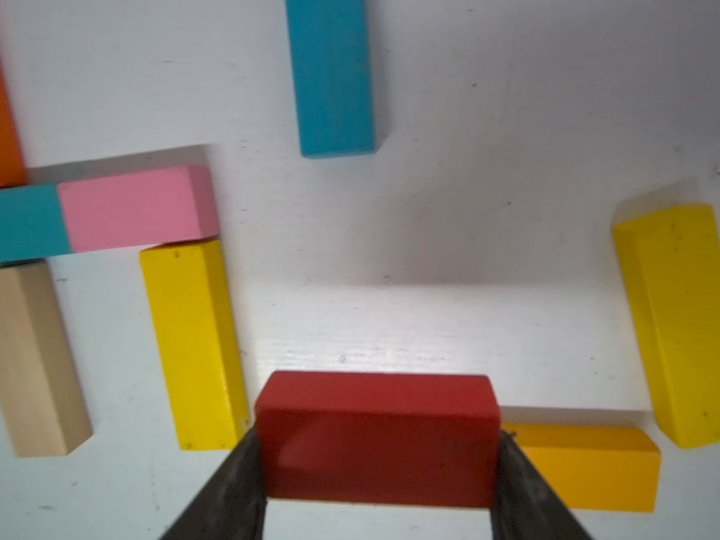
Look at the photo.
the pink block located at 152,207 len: 61 mm
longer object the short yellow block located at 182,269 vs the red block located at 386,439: the short yellow block
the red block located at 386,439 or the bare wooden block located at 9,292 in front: the red block
